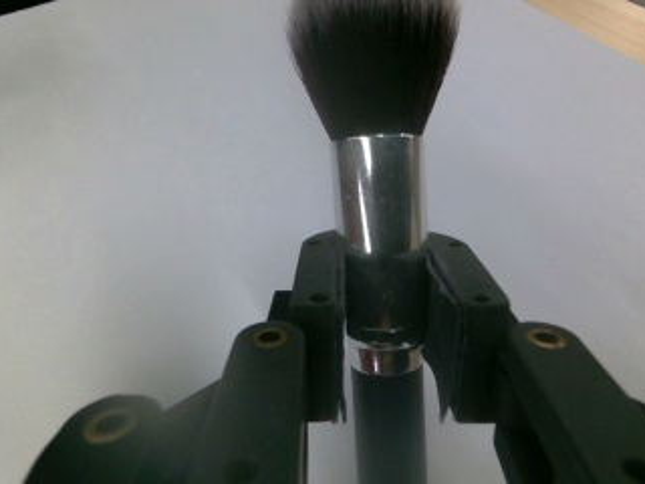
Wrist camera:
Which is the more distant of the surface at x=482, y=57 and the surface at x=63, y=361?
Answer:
The surface at x=482, y=57.
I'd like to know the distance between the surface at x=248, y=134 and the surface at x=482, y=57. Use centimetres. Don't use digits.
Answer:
Sixteen centimetres.
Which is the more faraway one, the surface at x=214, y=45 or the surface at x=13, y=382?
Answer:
The surface at x=214, y=45.
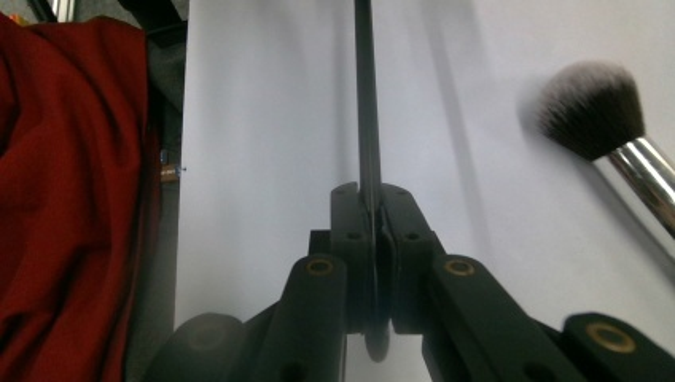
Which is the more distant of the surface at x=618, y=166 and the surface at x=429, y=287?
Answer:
The surface at x=618, y=166.
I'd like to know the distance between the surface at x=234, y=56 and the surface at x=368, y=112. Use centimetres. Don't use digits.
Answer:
Nine centimetres.
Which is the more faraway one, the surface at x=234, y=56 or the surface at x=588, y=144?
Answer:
The surface at x=234, y=56.
